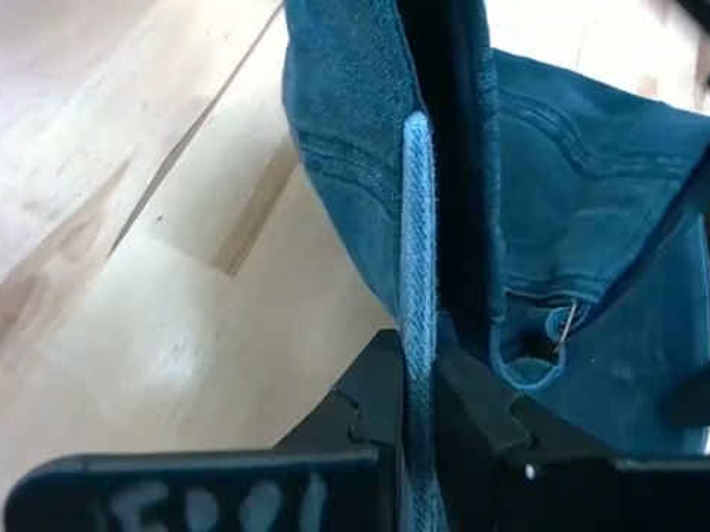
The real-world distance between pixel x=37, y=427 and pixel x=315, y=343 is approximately 101 mm.
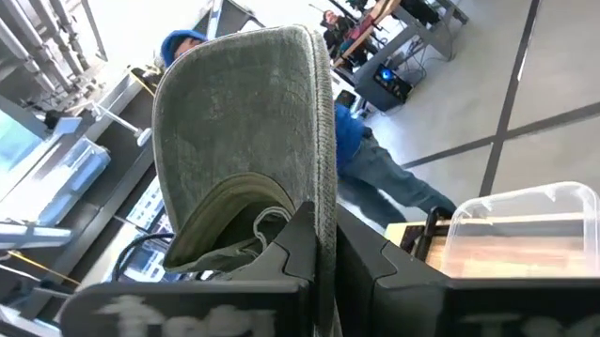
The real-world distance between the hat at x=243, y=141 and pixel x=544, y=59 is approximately 2626 mm.
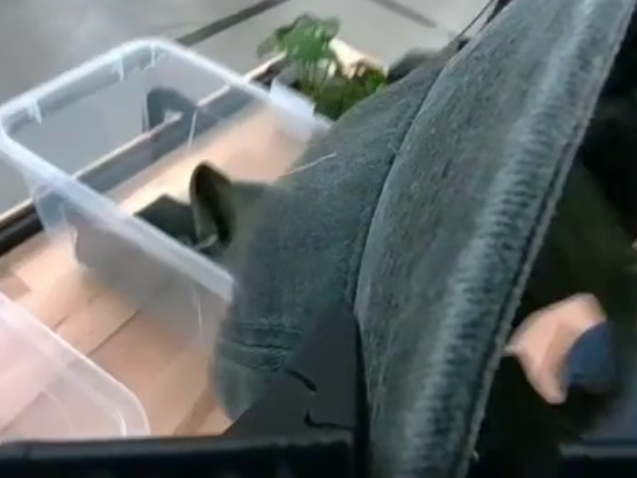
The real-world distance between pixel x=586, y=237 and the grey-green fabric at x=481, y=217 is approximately 151 mm.
